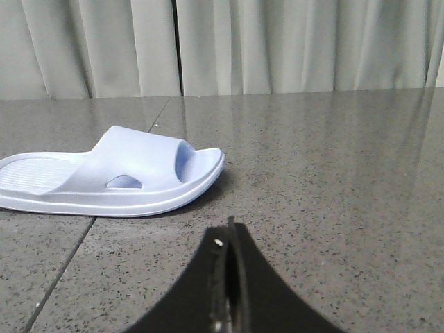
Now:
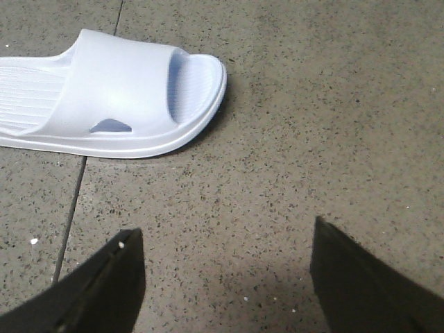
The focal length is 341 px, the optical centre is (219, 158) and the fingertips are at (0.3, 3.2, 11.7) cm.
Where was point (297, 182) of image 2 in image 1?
[292, 230]
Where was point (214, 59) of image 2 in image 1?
[215, 149]
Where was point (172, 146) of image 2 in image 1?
[176, 202]
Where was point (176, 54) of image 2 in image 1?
[184, 146]
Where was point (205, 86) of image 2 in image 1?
[207, 164]
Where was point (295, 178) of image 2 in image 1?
[290, 227]
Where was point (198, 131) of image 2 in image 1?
[200, 191]
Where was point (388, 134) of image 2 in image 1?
[372, 200]
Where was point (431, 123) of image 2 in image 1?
[409, 193]
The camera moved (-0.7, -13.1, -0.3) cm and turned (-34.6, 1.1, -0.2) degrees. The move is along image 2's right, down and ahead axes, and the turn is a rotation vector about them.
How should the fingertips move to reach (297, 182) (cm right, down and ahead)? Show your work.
In image 1: (292, 230)
Lens distortion: small
With the camera's turn undone = (292, 230) rotated by (34.6, -1.1, 0.2) degrees = (289, 16)
Disparity in y = 16 - 182 = -166 px
Pixels from centre = 16 - 158 = -142 px
Depth = (focal length * move down - pixels from centre * move ahead) / disparity = (341 * (-13.1) - (-142) * (-0.3)) / (-166) = (-4467.1 - 42.6) / (-166) = -4509.7 / (-166) = 27.2 cm
Right of the camera = (x - centre x) * depth / focal length = (297 - 219) * 27.2 / 341 = 6.2 cm
Down from the camera = (y - centre y) * depth / focal length = (182 - 158) * 27.2 / 341 = 1.9 cm
Offset = (right, down, depth) - fingertips = (6.2, 1.9, 27.2) - (0.3, 3.2, 11.7) = (5.9, -1.3, 15.5) cm
Between the fingers? no
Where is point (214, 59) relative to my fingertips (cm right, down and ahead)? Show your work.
In image 1: (215, 149)
Lens distortion: small
With the camera's turn undone = (215, 149) rotated by (34.6, -1.1, 0.2) degrees = (207, -91)
Disparity in y = -91 - 59 = -150 px
Pixels from centre = -91 - 158 = -249 px
Depth = (focal length * move down - pixels from centre * move ahead) / disparity = (341 * (-13.1) - (-249) * (-0.3)) / (-150) = (-4467.1 - 74.7) / (-150) = -4541.8 / (-150) = 30.3 cm
Right of the camera = (x - centre x) * depth / focal length = (214 - 219) * 30.3 / 341 = -0.4 cm
Down from the camera = (y - centre y) * depth / focal length = (59 - 158) * 30.3 / 341 = -8.8 cm
Offset = (right, down, depth) - fingertips = (-0.4, -8.8, 30.3) - (0.3, 3.2, 11.7) = (-0.7, -12.0, 18.6) cm
Between the fingers? no
